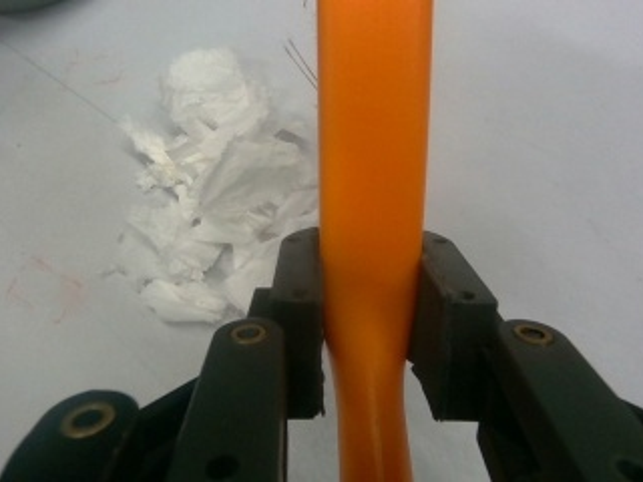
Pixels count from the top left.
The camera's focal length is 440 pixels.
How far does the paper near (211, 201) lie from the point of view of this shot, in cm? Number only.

21.1

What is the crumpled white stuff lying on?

The crumpled white stuff is lying on a pale, flat surface.

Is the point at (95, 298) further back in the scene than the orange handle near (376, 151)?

yes

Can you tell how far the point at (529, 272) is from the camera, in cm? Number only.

19.4

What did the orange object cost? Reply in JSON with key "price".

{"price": "can't tell from the photo"}

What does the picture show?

A black gripper holds a long orange object above a pale surface with crumpled white paper or tissue on it.

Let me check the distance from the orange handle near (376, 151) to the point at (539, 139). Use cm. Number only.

16.6

